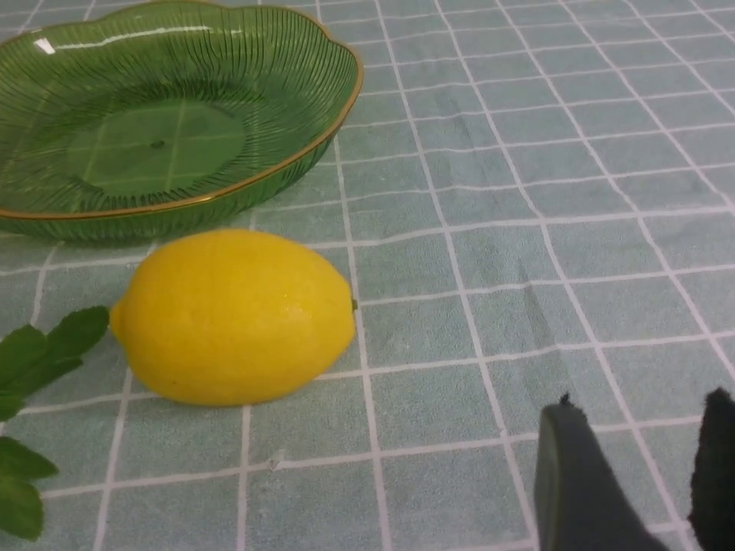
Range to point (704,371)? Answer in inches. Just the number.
10.6
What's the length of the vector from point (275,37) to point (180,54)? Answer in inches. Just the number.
2.7
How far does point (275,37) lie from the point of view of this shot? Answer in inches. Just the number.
18.0
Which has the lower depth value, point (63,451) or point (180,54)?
point (63,451)
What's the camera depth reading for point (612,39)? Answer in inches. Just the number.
19.6
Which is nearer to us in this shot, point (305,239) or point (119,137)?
point (305,239)
